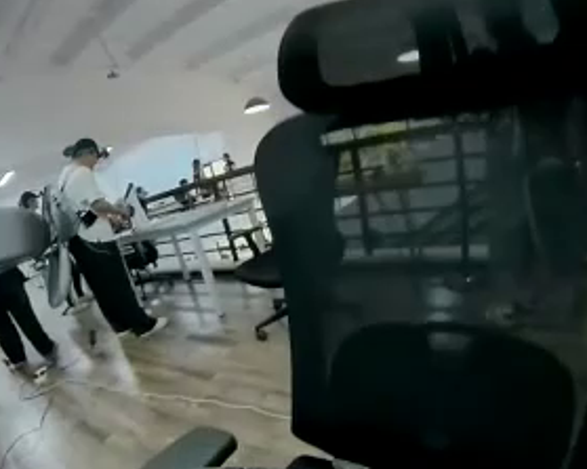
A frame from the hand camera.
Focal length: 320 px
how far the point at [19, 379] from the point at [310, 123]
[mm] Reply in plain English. It comes to 2938 millimeters.
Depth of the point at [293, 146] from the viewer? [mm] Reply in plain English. 466 millimeters from the camera.
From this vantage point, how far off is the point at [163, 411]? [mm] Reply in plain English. The point at [163, 411] sits about 1343 millimeters away.
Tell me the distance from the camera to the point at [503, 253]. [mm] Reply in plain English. The camera is 329 millimeters from the point at [503, 253].
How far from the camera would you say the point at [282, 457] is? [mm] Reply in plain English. 990 millimeters.
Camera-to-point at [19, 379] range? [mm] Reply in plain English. 1855 millimeters from the camera.
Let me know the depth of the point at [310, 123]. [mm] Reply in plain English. The point at [310, 123] sits about 448 millimeters away.
